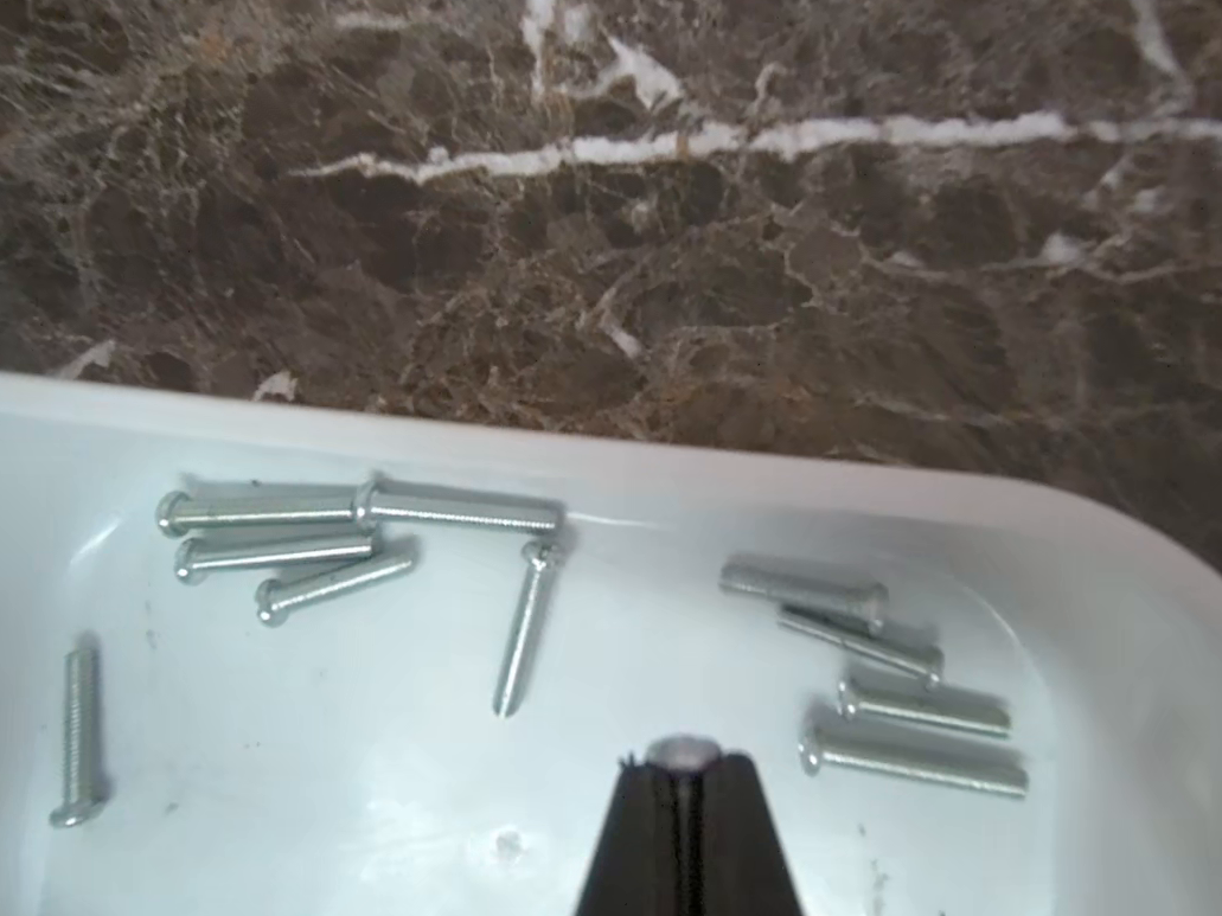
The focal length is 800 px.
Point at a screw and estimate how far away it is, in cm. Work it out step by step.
Position in the image: (840, 751)
Edge pixels: (799, 748), (1025, 791)
Size in pixels = √((1025 - 799)² + (791 - 748)²) = 230 px
Real size ≈ 4.4 cm
Distance from the camera = focal length × real size / size in pixels = 800 × 4.4 / 230 = 15.3 cm
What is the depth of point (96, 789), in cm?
17.6
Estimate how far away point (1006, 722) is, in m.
0.156
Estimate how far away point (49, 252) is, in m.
0.193
